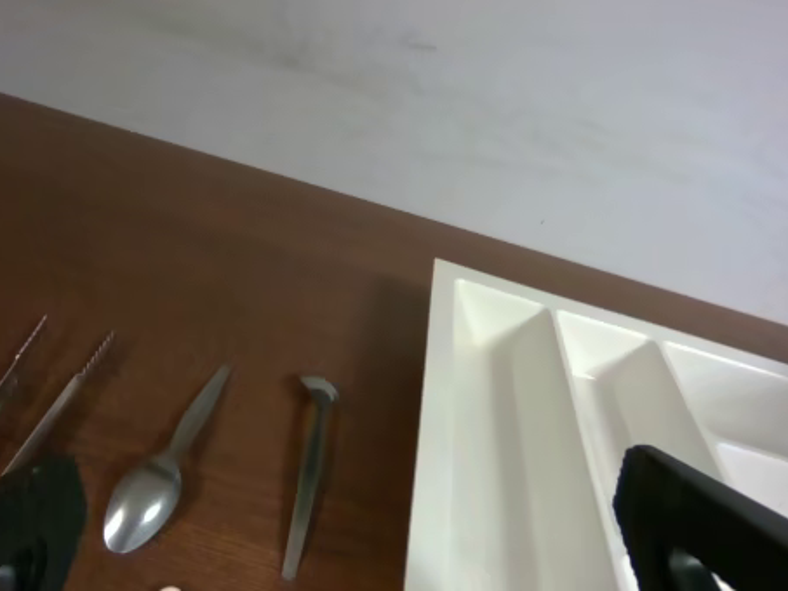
Q: What move do the gripper fingers need, in their own frame, to reach the spoon at <146, 492>? Reply in plain English.
A: Looks like 3.7 inches to the left, 5.0 inches down and 4.6 inches forward.
Q: What's the approach distance from the fingertips to the short metal utensil at <324, 393>? Reply in plain English.
A: Approx. 8.4 inches.
Q: What's the left-right separation from the fingertips to the short metal utensil at <324, 393>? Reply in plain English.
A: 0.8 inches to the left, approximately.
